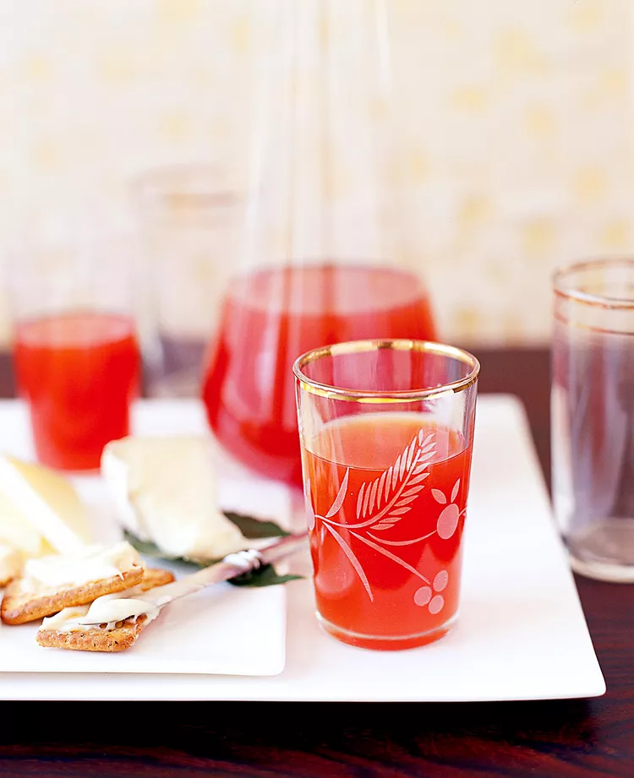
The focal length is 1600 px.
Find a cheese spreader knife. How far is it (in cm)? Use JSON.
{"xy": [191, 583], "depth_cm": 55.6}
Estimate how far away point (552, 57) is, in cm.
93.1
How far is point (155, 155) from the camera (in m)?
0.958
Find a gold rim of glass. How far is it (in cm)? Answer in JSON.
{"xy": [377, 347], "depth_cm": 56.9}
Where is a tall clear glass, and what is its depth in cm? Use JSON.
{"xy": [385, 485], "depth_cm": 51.9}
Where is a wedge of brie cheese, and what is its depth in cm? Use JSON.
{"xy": [169, 494], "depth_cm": 60.6}
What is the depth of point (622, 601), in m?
0.584
